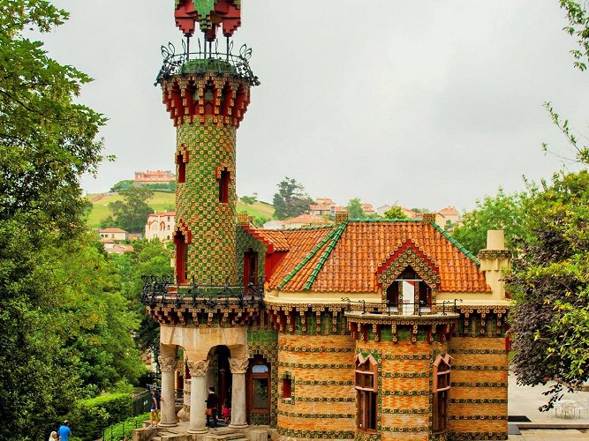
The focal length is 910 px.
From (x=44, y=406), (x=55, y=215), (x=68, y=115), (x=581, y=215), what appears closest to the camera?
(x=68, y=115)

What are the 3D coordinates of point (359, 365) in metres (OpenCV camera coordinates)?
(1.99, 4.43, 27.65)

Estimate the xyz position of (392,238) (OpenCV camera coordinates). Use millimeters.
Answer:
(3281, 606, 30314)

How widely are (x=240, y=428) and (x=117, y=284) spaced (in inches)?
933

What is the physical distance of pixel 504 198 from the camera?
61657 mm

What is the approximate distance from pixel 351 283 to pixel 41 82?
1367 cm

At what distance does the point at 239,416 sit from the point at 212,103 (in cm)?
1045

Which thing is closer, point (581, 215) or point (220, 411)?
point (581, 215)

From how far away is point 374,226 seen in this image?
30.8 m

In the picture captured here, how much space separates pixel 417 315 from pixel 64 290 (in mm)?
14870

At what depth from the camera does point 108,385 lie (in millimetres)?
44541

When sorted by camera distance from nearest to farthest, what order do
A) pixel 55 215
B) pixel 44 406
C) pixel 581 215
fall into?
pixel 581 215 < pixel 44 406 < pixel 55 215

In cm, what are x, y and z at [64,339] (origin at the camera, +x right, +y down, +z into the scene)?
(-948, 489, 3732)

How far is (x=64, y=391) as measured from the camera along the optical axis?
2999cm

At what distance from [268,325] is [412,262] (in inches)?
221

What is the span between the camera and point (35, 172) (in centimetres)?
3055

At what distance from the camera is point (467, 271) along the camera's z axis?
96.5 feet

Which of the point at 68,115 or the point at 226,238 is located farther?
the point at 226,238

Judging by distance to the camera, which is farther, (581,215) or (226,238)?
(226,238)

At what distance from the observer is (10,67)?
16.6 metres

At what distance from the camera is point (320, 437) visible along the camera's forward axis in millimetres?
28403

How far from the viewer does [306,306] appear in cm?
2809

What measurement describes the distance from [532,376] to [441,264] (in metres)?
4.94
